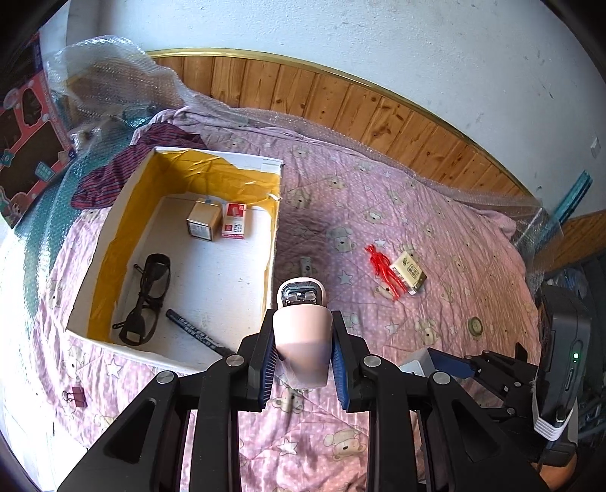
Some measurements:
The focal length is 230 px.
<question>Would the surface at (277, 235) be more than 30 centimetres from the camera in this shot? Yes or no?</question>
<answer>Yes.</answer>
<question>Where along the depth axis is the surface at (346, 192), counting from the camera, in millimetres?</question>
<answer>533 millimetres.</answer>
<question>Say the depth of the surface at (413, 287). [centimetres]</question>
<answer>40.8 centimetres.</answer>
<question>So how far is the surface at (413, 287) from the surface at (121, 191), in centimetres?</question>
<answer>51.0 centimetres.</answer>
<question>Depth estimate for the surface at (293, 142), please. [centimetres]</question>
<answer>59.0 centimetres.</answer>
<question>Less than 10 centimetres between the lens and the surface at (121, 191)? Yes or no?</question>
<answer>No.</answer>
